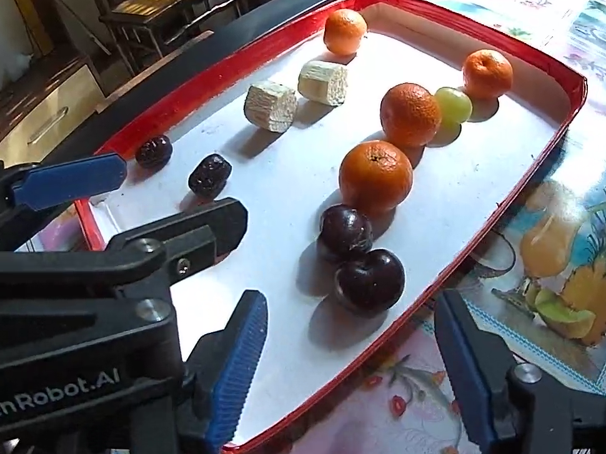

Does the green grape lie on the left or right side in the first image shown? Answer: right
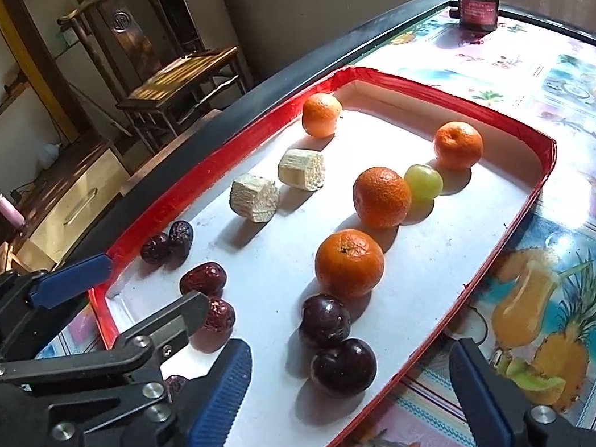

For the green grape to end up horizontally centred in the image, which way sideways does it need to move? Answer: left
